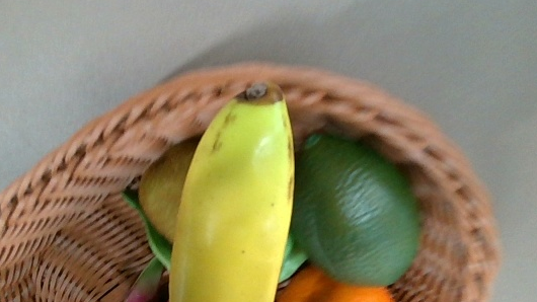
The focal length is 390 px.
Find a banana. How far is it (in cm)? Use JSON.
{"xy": [234, 215], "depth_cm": 12.2}
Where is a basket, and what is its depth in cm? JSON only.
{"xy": [37, 271], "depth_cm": 27.6}
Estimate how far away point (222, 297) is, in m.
0.129
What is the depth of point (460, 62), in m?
0.219
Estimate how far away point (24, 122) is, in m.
0.243
